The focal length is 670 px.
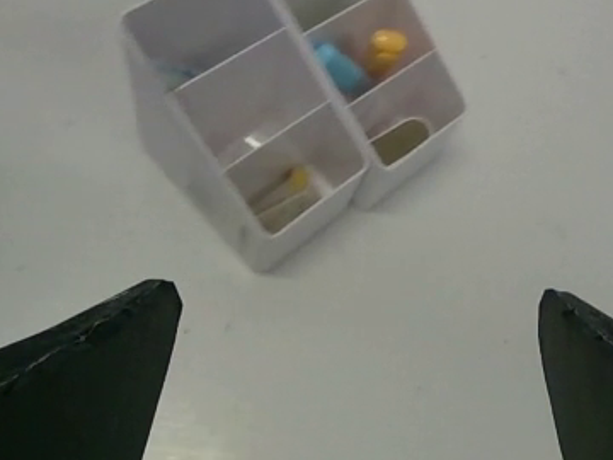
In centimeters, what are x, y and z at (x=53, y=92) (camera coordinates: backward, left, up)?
(-52.1, 18.7, 10.3)

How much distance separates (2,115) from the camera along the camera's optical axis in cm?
50.7

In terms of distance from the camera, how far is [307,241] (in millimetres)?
503

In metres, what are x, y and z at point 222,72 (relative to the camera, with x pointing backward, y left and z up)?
(-0.422, 0.051, 0.098)

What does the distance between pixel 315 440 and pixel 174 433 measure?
0.091 m

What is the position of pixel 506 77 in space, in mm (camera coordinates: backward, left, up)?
(-598, -184, 140)

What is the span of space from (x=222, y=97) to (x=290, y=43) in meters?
0.058

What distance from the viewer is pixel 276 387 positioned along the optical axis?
0.457 meters

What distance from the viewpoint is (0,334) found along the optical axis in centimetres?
44.6

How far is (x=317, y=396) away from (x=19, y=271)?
0.214 meters

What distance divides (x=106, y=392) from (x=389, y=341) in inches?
14.89

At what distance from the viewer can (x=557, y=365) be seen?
0.129 m

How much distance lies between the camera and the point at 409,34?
1.602ft

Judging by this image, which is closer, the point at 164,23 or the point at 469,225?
the point at 164,23

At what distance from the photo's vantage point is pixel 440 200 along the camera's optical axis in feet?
1.755

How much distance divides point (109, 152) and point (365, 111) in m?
0.190

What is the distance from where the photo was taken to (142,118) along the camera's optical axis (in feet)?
1.548

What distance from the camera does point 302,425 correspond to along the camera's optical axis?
0.449 metres

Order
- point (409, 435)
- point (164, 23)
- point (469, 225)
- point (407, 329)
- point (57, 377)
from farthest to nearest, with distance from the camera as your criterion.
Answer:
point (469, 225)
point (407, 329)
point (409, 435)
point (164, 23)
point (57, 377)

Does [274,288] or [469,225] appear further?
[469,225]

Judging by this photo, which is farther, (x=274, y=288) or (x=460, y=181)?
(x=460, y=181)

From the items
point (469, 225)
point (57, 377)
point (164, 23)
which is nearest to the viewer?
point (57, 377)

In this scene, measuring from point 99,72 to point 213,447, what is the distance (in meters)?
0.295
